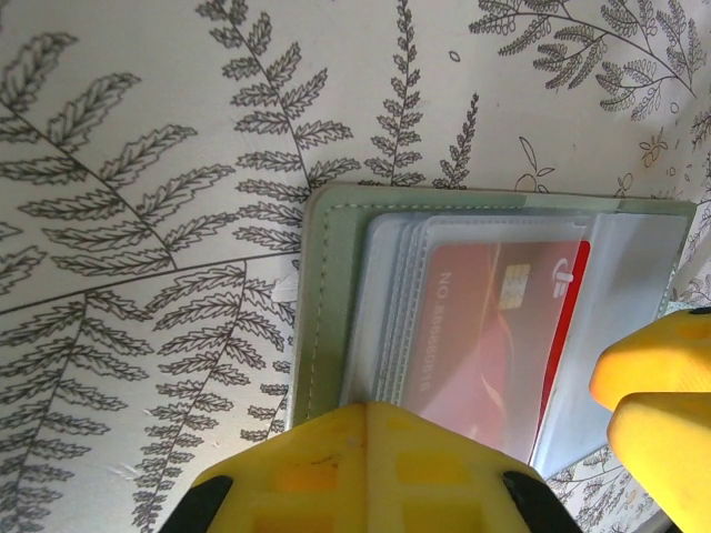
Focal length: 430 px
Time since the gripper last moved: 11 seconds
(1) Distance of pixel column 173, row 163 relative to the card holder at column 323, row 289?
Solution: It's about 0.034 m.
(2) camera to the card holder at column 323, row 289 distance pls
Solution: The card holder at column 323, row 289 sits about 0.083 m away.
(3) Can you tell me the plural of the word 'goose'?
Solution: The plural of 'goose' is 'geese'.
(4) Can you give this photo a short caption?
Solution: Card holder on leafy fabric
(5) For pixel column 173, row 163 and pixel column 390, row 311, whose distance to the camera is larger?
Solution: Pixel column 390, row 311, it's more distant.
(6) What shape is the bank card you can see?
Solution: It's a rectangle.
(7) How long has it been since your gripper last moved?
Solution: My gripper last moved 11 seconds ago.
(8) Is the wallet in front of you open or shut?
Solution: It's open, with its clear sleeves showing.
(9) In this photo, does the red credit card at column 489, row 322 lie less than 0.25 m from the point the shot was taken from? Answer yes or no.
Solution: yes
